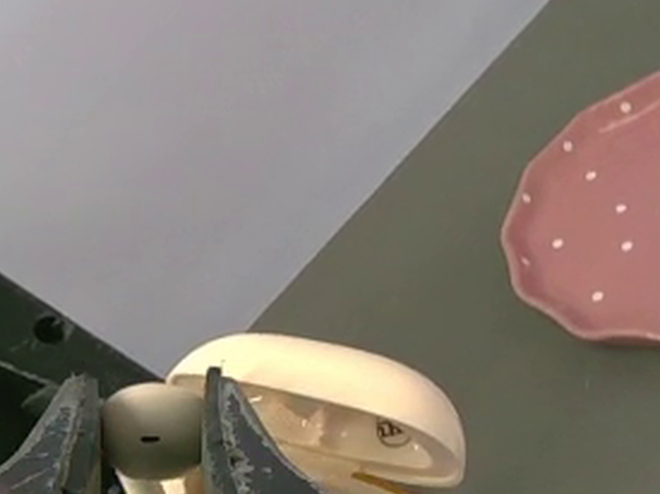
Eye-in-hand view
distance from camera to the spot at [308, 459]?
The spot at [308, 459] sits about 16.1 centimeters away.
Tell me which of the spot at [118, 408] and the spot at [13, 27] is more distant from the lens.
Farther: the spot at [13, 27]
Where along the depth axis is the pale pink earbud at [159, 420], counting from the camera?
Roughly 13.3 centimeters from the viewpoint.
